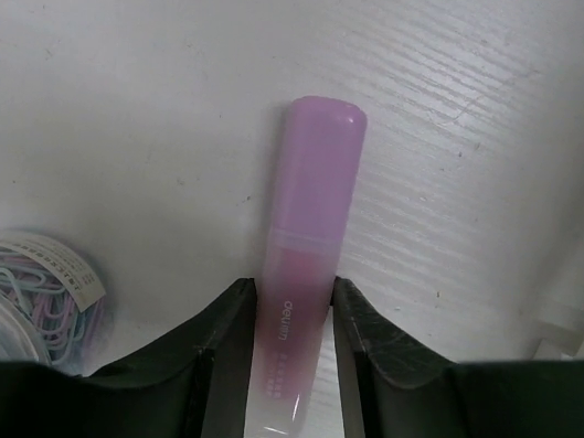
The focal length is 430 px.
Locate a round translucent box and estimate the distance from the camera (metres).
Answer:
(21, 299), 0.110 metres

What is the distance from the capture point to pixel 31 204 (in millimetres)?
144

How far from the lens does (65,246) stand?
0.146m

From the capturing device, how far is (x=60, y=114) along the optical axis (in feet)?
0.456

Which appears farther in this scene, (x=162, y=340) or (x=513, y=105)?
(x=513, y=105)

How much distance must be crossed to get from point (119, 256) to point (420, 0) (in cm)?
12.5

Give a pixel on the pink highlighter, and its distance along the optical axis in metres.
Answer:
(312, 190), 0.130 metres

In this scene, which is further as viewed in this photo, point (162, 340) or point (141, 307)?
point (141, 307)

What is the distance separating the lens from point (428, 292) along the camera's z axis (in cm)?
14.7

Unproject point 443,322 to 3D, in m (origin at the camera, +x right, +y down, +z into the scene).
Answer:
(0.053, 0.037, 0.149)

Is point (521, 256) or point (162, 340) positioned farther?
point (521, 256)

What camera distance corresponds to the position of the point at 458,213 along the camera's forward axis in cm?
14.2

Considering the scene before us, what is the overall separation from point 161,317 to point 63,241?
4.1 cm

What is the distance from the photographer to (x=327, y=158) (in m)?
0.128

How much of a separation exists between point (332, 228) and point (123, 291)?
0.247 ft

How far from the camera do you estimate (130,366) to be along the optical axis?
0.241 ft

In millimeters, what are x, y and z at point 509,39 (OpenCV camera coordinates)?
(67, -56, 132)

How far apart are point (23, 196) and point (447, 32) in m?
0.144

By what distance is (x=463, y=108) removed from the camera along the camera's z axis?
5.35 inches
